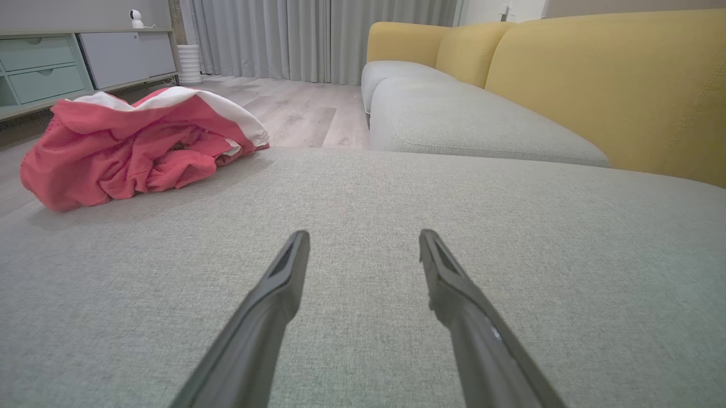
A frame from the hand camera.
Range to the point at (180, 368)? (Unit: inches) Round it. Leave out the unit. 6
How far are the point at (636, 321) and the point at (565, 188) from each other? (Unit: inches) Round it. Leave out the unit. 8
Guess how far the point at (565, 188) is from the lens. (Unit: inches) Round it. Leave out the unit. 14
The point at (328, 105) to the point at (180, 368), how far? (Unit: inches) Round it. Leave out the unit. 98
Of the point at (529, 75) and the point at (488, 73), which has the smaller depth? point at (529, 75)
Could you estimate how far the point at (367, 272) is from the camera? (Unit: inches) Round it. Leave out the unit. 8
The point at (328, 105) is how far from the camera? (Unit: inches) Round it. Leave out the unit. 94
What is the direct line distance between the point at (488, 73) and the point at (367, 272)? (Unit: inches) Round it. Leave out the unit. 68
